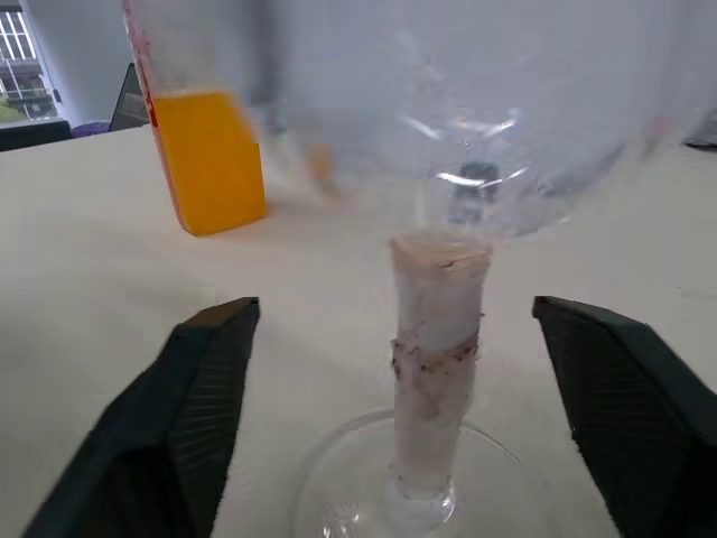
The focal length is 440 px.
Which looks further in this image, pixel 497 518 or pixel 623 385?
pixel 497 518

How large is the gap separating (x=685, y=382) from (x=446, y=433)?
0.152 ft

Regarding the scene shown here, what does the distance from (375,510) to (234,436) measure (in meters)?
0.058

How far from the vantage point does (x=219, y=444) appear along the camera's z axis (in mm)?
72

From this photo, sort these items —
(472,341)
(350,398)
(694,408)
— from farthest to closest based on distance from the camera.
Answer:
(350,398), (472,341), (694,408)

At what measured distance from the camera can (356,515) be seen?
0.386 feet

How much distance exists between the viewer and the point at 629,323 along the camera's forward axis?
76 mm

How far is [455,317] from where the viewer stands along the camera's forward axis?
0.077 metres

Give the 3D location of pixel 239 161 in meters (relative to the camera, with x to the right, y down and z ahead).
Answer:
(-0.071, -0.067, 0.276)

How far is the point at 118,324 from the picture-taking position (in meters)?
0.202

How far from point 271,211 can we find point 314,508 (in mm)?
227

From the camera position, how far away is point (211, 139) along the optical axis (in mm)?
261

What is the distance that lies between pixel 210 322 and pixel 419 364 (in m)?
0.040

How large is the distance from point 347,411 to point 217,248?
15.7cm

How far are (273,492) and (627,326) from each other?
101 millimetres

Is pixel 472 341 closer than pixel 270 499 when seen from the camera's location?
Yes

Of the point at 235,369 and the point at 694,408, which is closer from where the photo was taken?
the point at 694,408

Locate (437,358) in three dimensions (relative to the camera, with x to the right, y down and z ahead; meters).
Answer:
(0.016, 0.017, 0.082)

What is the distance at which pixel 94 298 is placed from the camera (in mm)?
222

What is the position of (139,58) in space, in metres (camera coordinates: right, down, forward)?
(-0.109, -0.107, 0.224)

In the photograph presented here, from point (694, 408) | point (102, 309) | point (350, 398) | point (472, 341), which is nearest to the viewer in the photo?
point (694, 408)

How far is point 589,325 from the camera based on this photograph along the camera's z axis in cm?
8.1

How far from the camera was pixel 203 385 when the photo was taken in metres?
0.067
